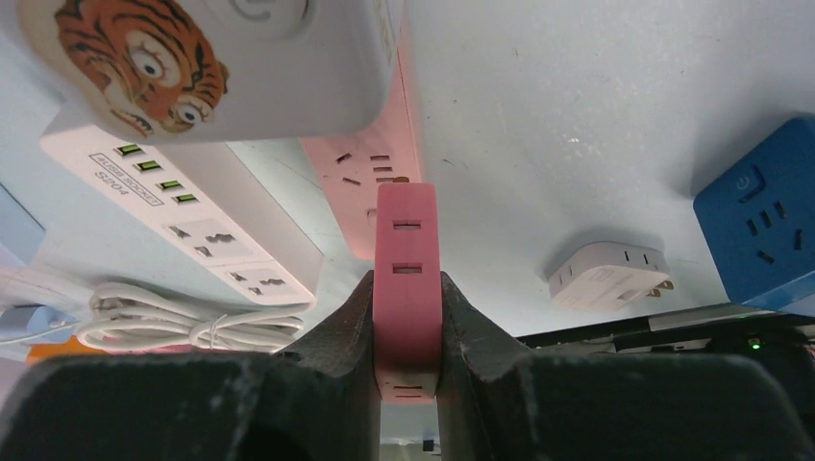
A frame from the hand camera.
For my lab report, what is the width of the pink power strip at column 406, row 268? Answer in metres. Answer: 0.018 metres
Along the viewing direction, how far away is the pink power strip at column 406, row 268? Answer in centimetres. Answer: 11.7 centimetres
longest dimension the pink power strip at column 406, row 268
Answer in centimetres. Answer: 6.4 centimetres
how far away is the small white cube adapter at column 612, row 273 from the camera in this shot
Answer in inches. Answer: 9.7 inches
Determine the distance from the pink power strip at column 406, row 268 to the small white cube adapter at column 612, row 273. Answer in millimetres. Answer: 178 millimetres
